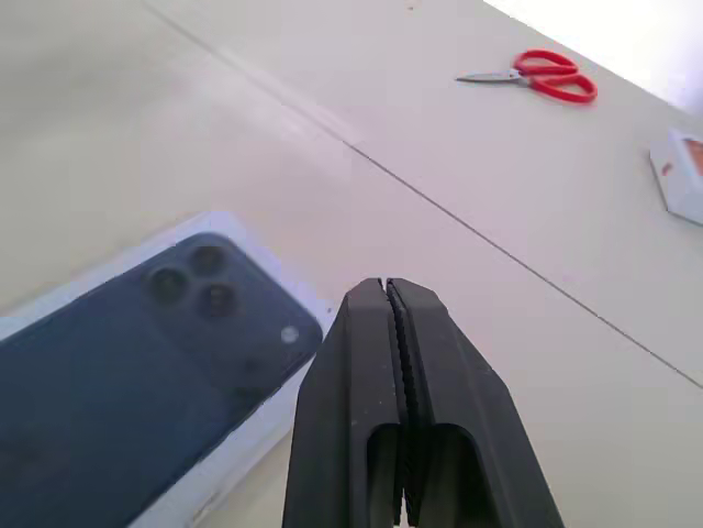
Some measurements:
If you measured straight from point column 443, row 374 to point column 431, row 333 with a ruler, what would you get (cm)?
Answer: About 0.9 cm, straight-line.
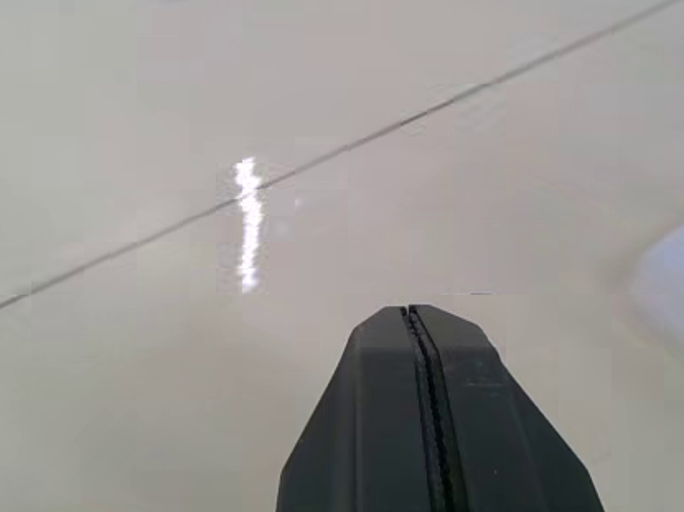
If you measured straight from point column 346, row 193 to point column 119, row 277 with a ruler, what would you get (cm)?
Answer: About 9.0 cm, straight-line.
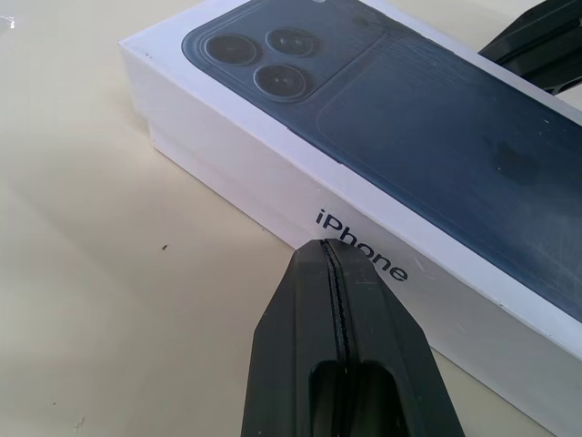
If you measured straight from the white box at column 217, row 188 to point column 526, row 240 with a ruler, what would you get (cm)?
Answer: About 9.1 cm, straight-line.
